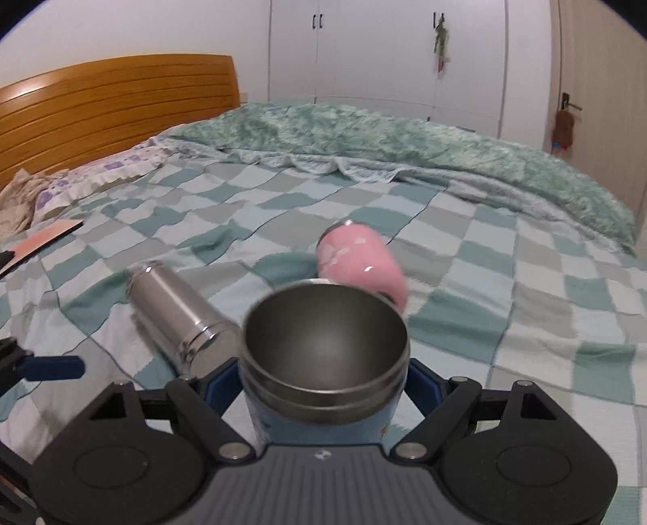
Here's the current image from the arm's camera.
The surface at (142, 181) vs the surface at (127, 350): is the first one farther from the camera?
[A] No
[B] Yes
B

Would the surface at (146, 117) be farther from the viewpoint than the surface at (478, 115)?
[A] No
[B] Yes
A

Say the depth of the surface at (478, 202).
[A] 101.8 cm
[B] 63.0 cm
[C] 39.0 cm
B

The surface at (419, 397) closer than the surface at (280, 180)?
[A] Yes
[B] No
A

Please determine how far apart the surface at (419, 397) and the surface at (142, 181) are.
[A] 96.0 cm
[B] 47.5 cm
A

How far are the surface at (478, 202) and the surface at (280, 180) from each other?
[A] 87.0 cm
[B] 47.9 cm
B

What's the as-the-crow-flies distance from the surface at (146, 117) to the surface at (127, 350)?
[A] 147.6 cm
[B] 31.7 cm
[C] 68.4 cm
A

